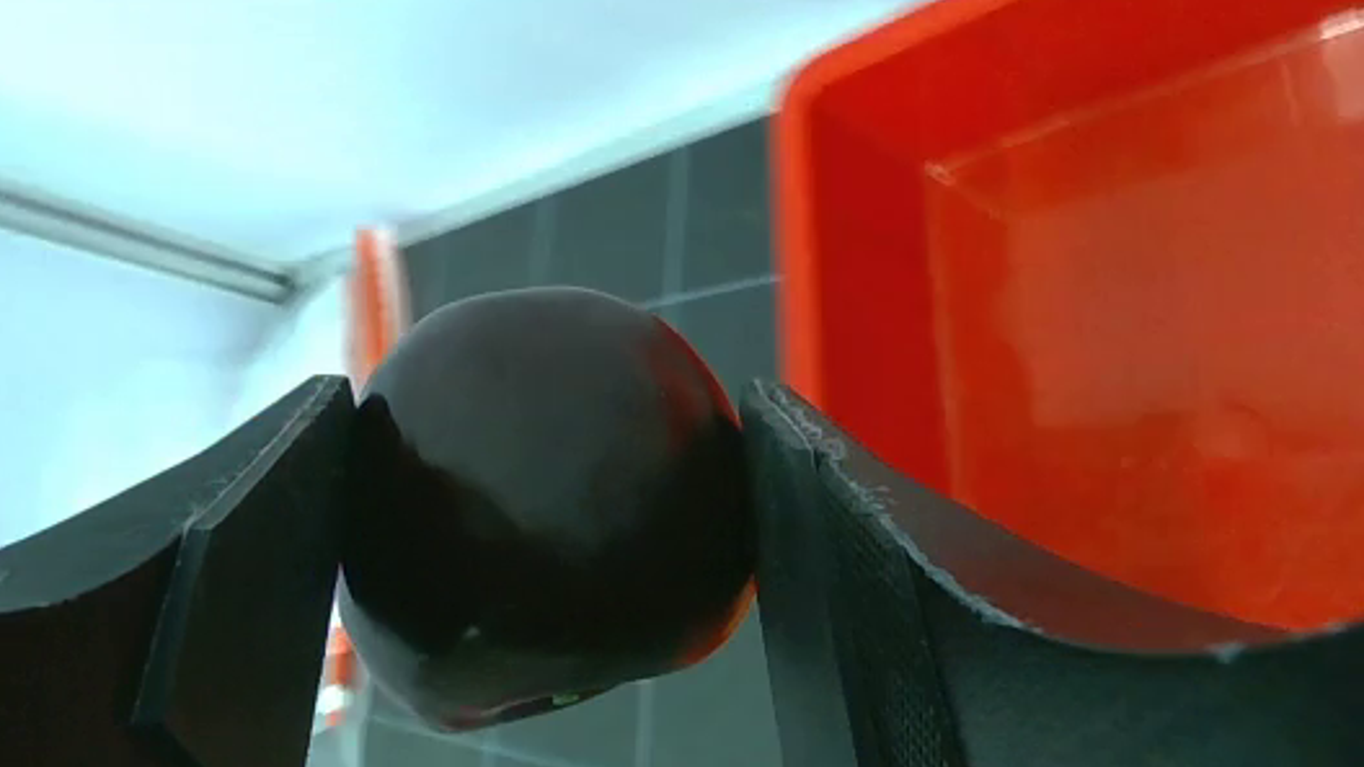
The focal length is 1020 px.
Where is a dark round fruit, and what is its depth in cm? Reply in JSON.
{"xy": [548, 535], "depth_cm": 12.0}
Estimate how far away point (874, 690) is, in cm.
8.9
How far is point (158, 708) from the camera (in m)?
0.08
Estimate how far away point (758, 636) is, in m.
0.40
